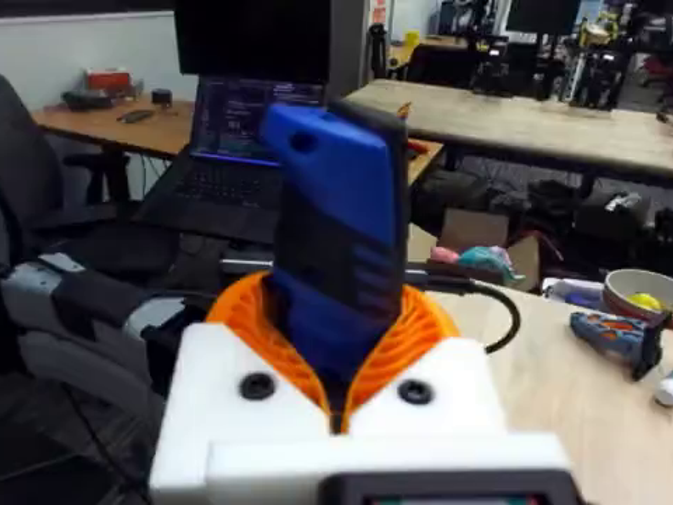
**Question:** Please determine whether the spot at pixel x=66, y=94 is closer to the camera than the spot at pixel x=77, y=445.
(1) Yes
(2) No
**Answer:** 2

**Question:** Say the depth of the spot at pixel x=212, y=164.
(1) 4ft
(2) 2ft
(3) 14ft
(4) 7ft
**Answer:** 1

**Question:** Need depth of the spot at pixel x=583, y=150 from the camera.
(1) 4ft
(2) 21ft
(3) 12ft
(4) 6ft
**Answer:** 4

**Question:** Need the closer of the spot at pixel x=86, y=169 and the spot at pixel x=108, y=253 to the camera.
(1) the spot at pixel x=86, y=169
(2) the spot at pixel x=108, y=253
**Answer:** 2

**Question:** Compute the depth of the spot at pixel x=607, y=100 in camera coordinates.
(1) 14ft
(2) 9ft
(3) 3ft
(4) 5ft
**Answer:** 2

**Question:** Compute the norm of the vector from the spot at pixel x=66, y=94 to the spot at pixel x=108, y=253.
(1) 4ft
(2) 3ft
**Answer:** 2

